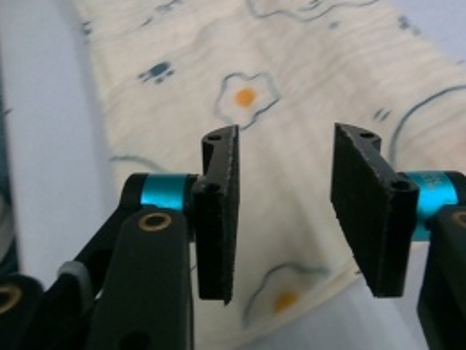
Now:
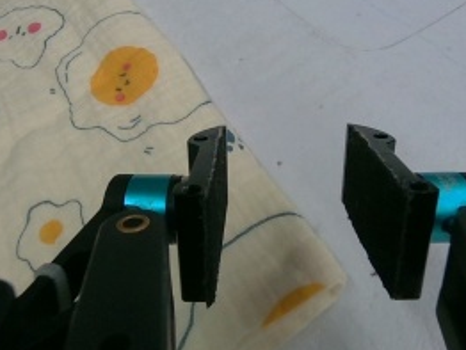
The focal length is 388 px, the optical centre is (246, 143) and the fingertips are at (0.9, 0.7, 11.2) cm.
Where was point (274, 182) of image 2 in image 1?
[452, 62]
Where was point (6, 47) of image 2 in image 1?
out of view
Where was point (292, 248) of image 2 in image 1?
out of view
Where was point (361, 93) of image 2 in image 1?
out of view
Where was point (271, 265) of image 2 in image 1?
[459, 129]
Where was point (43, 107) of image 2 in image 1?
[223, 1]
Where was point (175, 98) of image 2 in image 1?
out of view
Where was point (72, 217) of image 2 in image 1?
[262, 88]
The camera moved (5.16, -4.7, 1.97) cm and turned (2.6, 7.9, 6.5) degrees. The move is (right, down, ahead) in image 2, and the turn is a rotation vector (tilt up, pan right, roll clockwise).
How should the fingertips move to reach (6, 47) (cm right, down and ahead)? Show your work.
In image 1: out of view, so can't triangulate
Estimated depth ≈ 22.1 cm
Right of the camera ≈ -13.8 cm
Down from the camera ≈ -5.6 cm
Offset = (right, down, depth) - fingertips = (-13.8, -5.6, 22.1) - (0.9, 0.7, 11.2) = (-14.7, -6.3, 10.9) cm
Between the fingers? no
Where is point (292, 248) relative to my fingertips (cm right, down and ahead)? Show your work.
In image 1: out of view, so can't triangulate
Estimated depth ≈ 14.2 cm
Right of the camera = (x - centre x) * depth / focal length = (292 - 246) * 14.2 / 388 = 1.7 cm
Down from the camera = (y - centre y) * depth / focal length = (248 - 143) * 14.2 / 388 = 3.8 cm
Offset = (right, down, depth) - fingertips = (1.7, 3.8, 14.2) - (0.9, 0.7, 11.2) = (0.8, 3.1, 3.0) cm
Between the fingers? no
